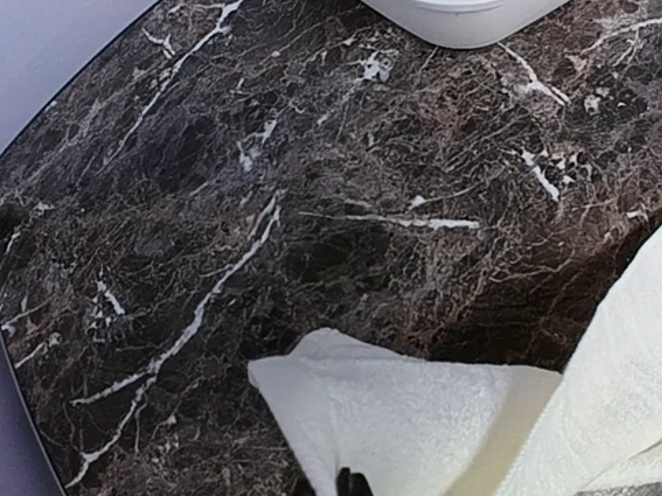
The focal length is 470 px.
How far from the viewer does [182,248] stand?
32.9 centimetres

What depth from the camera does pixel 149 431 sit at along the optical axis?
0.30 m

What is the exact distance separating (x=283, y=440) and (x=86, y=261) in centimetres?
21.7

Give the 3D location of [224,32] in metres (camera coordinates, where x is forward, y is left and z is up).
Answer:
(0.380, 0.094, 0.192)

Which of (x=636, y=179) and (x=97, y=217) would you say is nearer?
(x=636, y=179)

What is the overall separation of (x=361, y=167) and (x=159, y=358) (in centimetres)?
19.4

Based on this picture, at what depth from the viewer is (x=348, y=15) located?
349 millimetres

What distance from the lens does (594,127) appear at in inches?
10.83

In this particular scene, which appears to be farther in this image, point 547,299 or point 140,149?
point 140,149

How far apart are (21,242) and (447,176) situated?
1.258 feet

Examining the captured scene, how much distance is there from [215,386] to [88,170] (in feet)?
0.76

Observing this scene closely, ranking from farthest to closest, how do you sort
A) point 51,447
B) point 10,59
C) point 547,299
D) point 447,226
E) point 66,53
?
point 66,53 > point 10,59 > point 51,447 > point 447,226 > point 547,299

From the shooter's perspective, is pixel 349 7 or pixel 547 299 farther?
pixel 349 7

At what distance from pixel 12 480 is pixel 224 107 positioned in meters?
0.36

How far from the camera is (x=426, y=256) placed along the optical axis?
283 millimetres

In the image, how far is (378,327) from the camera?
27.9 cm

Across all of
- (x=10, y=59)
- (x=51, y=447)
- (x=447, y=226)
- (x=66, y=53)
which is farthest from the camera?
(x=66, y=53)

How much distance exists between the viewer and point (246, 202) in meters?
0.33

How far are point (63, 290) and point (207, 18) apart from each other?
276 mm

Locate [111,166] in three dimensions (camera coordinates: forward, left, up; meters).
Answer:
(0.371, 0.190, 0.071)

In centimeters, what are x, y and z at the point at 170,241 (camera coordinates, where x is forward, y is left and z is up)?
(33.3, 11.9, 0.5)

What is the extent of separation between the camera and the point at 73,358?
13.01 inches

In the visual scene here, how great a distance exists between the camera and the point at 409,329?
0.27m
